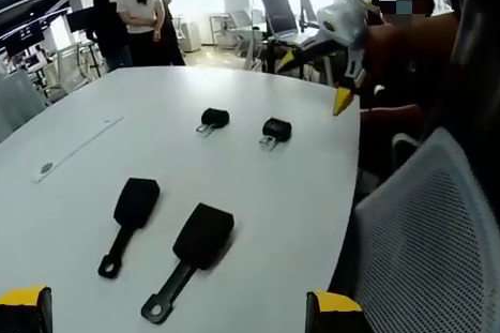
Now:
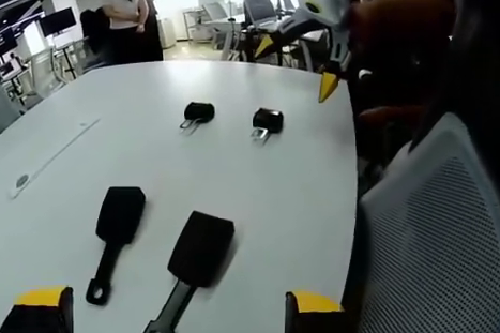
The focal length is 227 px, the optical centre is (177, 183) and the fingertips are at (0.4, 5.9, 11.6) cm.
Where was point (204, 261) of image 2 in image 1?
[204, 247]
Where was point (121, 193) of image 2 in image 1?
[139, 183]
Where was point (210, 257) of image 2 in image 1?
[210, 243]
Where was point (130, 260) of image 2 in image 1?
[140, 242]
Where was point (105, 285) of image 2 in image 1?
[117, 261]
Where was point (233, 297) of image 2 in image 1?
[230, 279]
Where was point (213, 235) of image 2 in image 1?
[215, 224]
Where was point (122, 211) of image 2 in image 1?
[138, 199]
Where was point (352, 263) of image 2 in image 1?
[340, 261]
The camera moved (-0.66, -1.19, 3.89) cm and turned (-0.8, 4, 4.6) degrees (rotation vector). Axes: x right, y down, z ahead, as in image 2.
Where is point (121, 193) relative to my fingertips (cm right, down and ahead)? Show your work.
Match in image 1: (139, 183)
Lens distortion: small
With the camera's turn undone = (139, 183) rotated by (0.8, -4, -4.6) degrees = (123, 184)
Shift in y = 184 − 193 = -9 px, too small to triangulate
Estimated depth ≈ 28.7 cm
Right of the camera ≈ -7.3 cm
Down from the camera ≈ 1.3 cm
Offset = (right, down, depth) − fingertips = (-7.3, 1.3, 28.7) − (0.4, 5.9, 11.6) = (-7.7, -4.6, 17.1) cm
Is that point where the fingertips would close? no
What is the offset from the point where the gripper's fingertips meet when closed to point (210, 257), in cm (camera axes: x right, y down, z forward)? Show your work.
Match in image 1: (210, 243)
Lens distortion: too large to triangulate
Estimated depth ≈ 21.0 cm
Right of the camera ≈ 3.2 cm
Down from the camera ≈ 7.2 cm
Offset = (right, down, depth) − fingertips = (3.2, 7.2, 21.0) − (0.4, 5.9, 11.6) = (2.8, 1.3, 9.4) cm
Is that point where the fingertips would close? no
